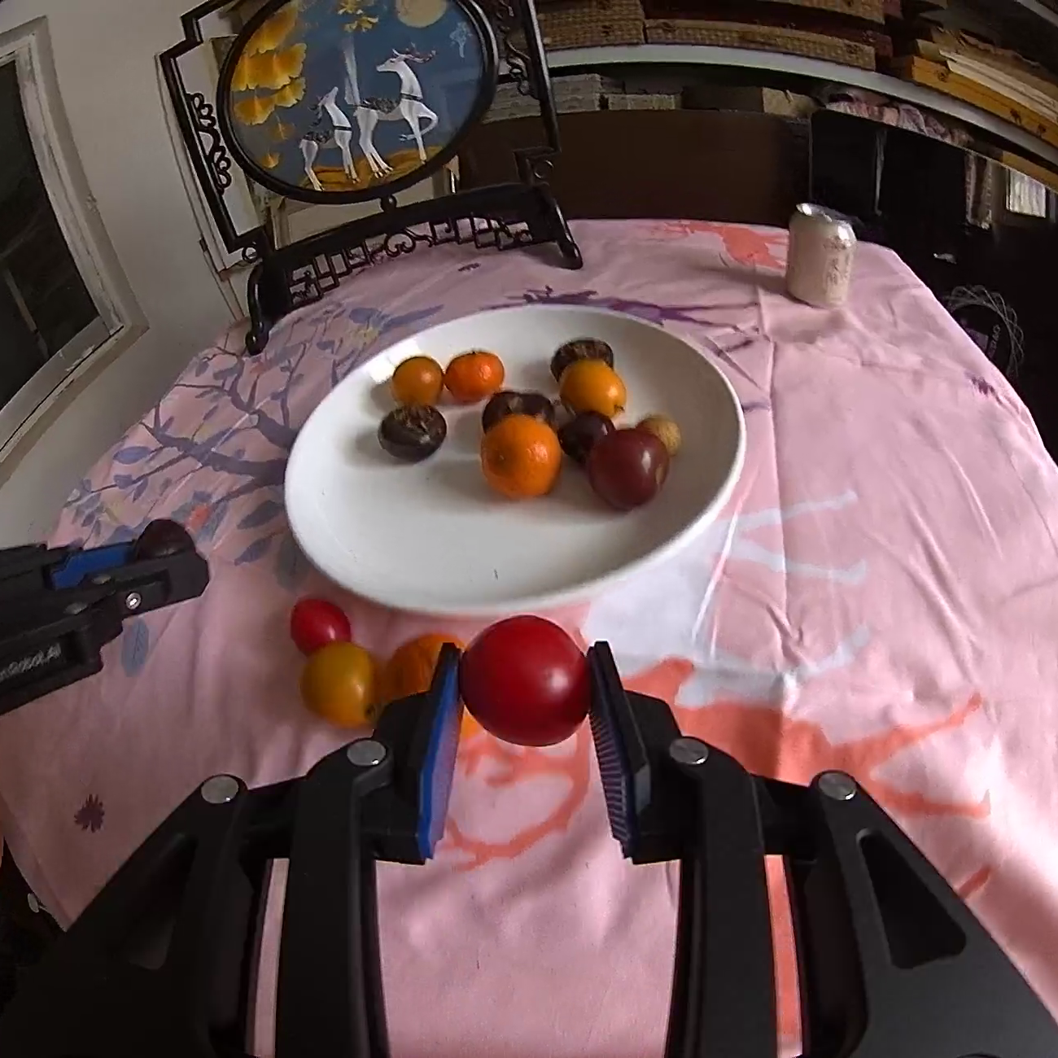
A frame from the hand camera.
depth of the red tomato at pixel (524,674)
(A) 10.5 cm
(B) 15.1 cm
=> (A)
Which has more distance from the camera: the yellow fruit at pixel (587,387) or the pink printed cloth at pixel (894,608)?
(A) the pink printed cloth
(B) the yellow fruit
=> (B)
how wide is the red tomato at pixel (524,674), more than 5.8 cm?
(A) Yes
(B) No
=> (B)
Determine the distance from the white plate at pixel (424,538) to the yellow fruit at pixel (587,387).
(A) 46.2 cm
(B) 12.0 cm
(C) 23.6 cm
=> (B)
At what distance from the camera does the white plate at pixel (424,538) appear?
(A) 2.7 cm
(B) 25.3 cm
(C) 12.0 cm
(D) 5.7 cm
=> (B)
